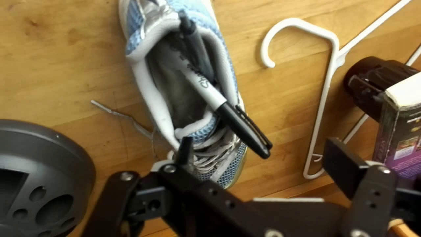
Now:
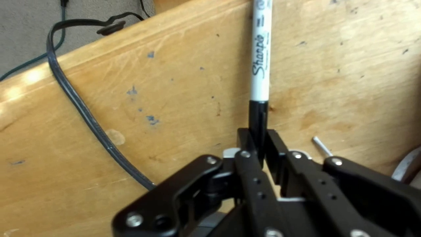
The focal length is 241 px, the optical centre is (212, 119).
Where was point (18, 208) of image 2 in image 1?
out of view
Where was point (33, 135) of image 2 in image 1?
out of view
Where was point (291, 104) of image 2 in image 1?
[52, 21]
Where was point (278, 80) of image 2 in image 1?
out of view
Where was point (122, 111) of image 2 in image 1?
out of view
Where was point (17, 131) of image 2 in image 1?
out of view
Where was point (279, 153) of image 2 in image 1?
on the gripper
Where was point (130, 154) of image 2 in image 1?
out of view
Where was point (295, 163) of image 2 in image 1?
on the gripper
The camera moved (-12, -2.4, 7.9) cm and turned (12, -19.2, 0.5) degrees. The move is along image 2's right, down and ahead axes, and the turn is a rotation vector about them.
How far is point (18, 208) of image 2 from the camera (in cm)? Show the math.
Match in image 1: out of view, so can't triangulate
Depth by eye ≈ 23.3 cm
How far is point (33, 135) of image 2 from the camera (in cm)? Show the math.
Match in image 1: out of view, so can't triangulate
Depth by eye ≈ 19.9 cm
